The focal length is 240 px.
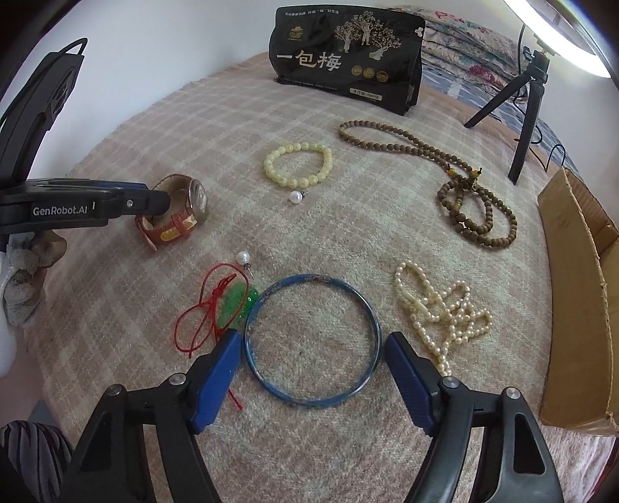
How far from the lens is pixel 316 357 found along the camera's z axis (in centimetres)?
11.3

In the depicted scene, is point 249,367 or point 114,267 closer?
point 249,367

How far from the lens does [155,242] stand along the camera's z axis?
141 millimetres

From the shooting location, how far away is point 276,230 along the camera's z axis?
0.15m

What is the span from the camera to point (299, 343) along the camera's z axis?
0.381ft

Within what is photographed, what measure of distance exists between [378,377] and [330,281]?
58mm

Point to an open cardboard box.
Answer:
(580,279)

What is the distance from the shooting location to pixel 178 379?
0.231ft

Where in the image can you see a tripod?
[532, 111]

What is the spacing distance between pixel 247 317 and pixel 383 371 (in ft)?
0.25

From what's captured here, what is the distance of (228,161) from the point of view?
0.19 meters

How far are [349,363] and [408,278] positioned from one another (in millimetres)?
62

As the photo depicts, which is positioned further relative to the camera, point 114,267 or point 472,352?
point 114,267

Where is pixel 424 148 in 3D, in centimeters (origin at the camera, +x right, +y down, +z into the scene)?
(11.8, -12.6, 20.5)

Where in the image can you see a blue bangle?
(313, 341)

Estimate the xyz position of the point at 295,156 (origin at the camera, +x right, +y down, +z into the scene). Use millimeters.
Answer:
(-13, -98, 191)

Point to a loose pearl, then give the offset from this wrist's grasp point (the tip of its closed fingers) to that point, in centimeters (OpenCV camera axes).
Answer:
[243,257], offset (-4.2, -4.3, 0.9)

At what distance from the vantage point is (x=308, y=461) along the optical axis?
8.6 cm

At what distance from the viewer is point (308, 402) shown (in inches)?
3.94

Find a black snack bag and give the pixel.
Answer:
(344, 58)

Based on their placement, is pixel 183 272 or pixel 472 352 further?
pixel 183 272

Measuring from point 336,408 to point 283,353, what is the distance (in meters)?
0.04

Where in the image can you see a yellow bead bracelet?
(298, 165)
